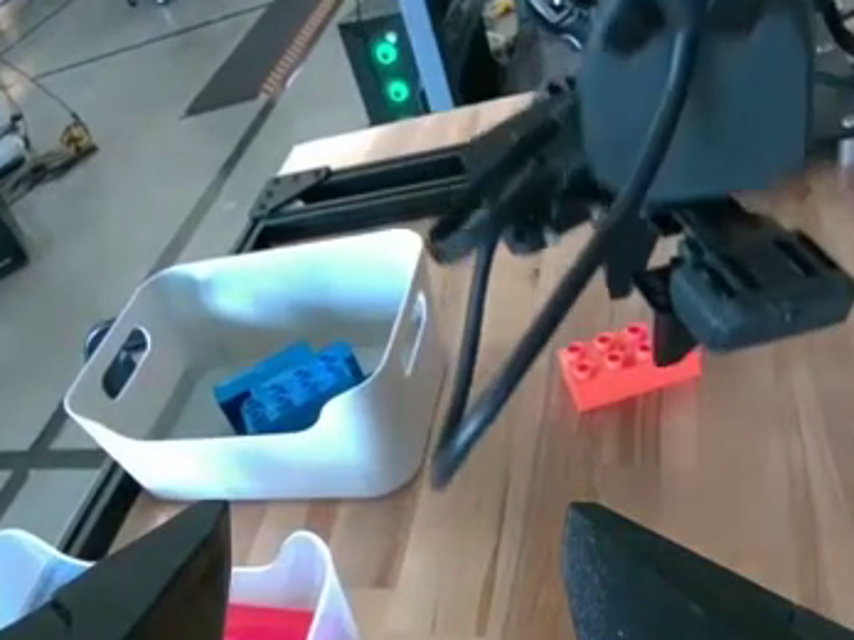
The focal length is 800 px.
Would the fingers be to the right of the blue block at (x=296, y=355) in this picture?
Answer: yep
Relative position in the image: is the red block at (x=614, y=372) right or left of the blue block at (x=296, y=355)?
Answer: right
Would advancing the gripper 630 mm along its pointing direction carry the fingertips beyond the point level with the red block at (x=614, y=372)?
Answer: yep
